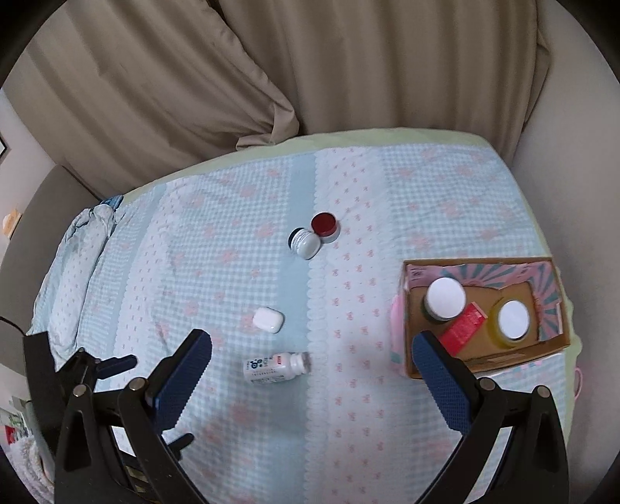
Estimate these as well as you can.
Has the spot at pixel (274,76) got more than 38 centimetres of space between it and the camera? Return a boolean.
true
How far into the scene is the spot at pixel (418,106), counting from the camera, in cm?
about 59.9 centimetres
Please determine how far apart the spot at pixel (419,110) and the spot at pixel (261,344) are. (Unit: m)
about 0.807 metres
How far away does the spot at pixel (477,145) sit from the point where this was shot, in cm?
about 52.7 centimetres
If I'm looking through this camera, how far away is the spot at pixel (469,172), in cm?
about 48.9 centimetres
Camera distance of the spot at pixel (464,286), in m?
about 0.376 metres
